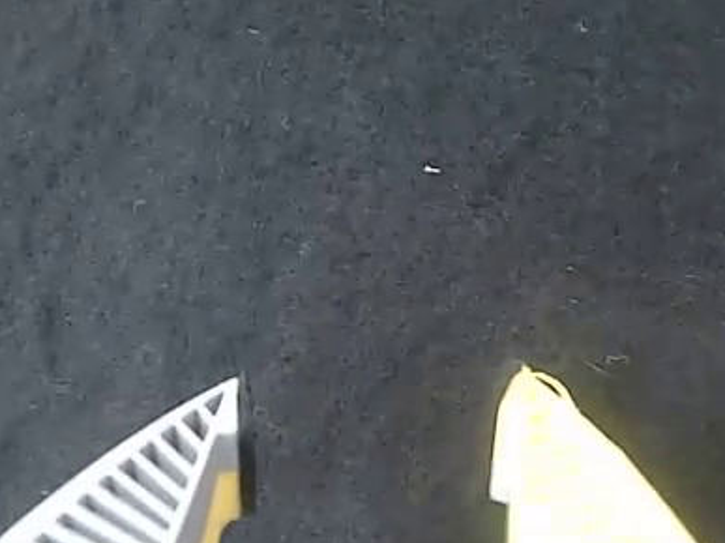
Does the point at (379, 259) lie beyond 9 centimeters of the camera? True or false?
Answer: True.
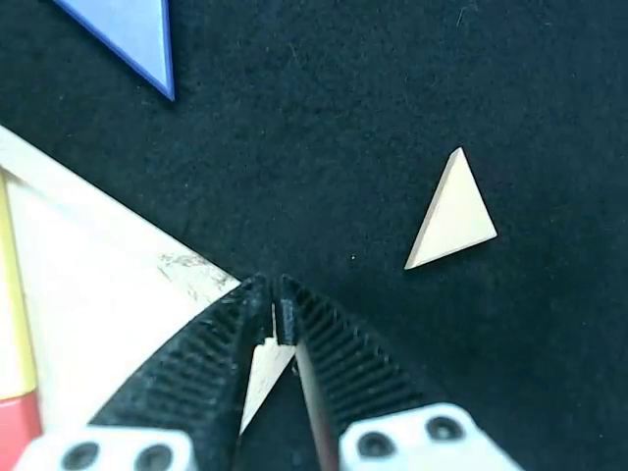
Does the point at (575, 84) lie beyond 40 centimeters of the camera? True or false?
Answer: False.
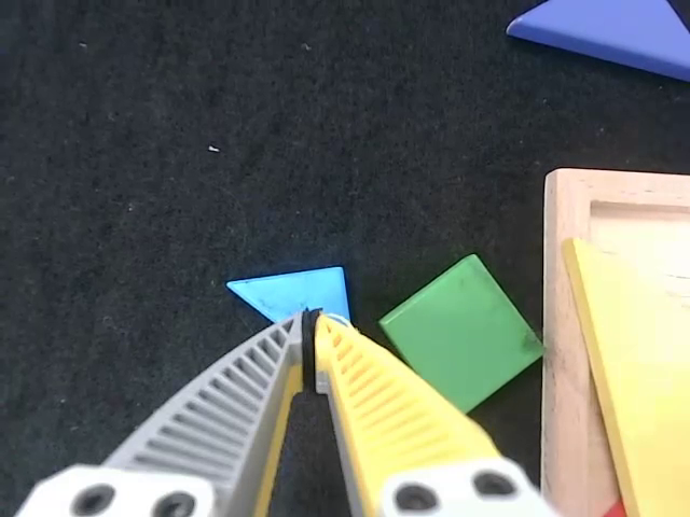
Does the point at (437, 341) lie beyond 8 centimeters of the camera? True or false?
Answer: True.
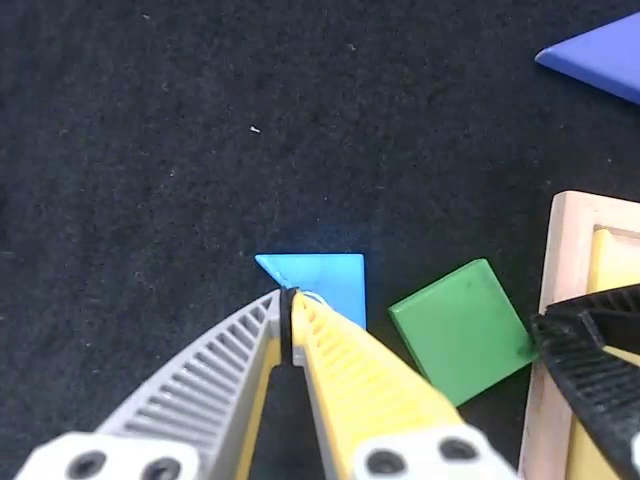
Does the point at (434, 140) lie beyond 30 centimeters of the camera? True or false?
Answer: False.
